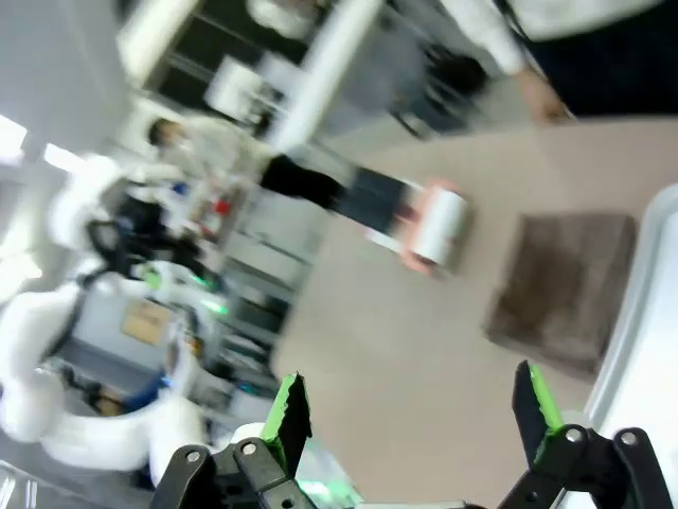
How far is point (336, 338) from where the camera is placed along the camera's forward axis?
2.413 feet

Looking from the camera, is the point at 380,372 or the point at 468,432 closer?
the point at 468,432

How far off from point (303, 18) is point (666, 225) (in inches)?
181.72

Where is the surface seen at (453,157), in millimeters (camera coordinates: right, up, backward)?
(208, 187, -626)

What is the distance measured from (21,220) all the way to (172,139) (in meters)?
1.799

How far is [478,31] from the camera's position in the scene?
20.82 inches

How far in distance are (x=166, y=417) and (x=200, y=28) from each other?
15.746ft

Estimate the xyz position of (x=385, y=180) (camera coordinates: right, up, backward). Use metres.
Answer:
(0.072, 0.118, -0.526)

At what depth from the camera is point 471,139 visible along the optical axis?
59.8cm

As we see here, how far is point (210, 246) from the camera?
2281mm

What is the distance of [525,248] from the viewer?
41.7 centimetres

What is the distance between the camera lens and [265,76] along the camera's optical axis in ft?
14.017

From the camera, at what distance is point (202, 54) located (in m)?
4.150

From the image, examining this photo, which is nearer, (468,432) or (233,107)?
(468,432)

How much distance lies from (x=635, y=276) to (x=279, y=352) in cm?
79.8

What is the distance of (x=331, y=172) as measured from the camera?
2492mm

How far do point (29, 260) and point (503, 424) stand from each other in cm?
421.9

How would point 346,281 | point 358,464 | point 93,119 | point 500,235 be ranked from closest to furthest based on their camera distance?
point 500,235
point 358,464
point 346,281
point 93,119

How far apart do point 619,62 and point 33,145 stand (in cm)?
344.3

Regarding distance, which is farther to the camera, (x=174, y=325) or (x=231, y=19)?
(x=231, y=19)

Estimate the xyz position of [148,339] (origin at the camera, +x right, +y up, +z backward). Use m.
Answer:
(-1.498, -0.599, -2.868)

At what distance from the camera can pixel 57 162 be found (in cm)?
297.3

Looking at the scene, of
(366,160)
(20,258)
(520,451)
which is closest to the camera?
(520,451)
